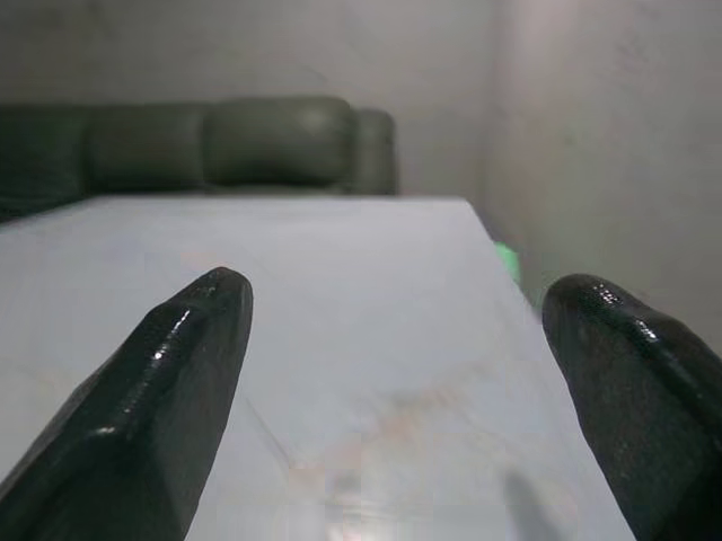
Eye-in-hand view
Prompt: Tell me how far into the scene the surface at x=199, y=214 sits, measured from the camera.
Response: 34.5 in

Prompt: Check which of the surface at x=669, y=377 and the surface at x=395, y=524 is farther from the camera.
Response: the surface at x=395, y=524

Prompt: Is the surface at x=568, y=360 nearer to the camera than the surface at x=667, y=378, or the other way round?
Response: the surface at x=667, y=378

